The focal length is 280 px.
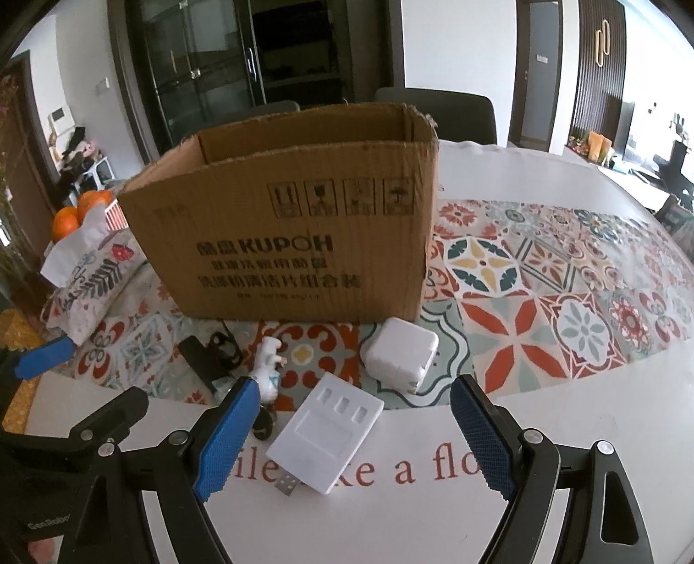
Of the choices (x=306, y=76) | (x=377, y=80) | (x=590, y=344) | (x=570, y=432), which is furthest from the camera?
(x=306, y=76)

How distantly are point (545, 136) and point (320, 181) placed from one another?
3.768 metres

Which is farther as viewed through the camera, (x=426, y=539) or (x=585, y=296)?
(x=585, y=296)

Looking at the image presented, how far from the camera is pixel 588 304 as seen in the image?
224mm

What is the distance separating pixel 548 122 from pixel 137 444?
389.3cm

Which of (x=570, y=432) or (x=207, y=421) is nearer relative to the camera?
(x=207, y=421)

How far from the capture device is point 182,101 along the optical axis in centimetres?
119.1

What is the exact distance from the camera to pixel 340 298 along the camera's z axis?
0.706 feet

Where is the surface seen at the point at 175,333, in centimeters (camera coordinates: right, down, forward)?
(-17.8, 5.0, 25.1)

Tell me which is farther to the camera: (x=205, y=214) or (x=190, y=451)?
(x=205, y=214)

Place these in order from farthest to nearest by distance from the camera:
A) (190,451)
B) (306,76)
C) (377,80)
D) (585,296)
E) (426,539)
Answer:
(306,76)
(377,80)
(585,296)
(426,539)
(190,451)

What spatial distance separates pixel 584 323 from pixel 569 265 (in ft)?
0.298

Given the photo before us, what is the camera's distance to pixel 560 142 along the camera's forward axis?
6.128 feet

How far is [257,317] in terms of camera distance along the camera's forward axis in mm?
244

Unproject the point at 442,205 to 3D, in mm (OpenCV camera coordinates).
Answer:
(130, -108, 367)

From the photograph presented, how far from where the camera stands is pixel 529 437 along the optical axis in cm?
6.2

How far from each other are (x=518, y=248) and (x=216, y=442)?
34.4cm

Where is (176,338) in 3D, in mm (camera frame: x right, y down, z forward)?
(-174, 54, 246)

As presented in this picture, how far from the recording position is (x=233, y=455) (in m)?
0.079

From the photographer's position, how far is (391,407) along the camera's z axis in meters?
0.185

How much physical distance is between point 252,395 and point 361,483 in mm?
106

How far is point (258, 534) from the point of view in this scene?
0.402ft

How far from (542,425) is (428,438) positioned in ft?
0.302
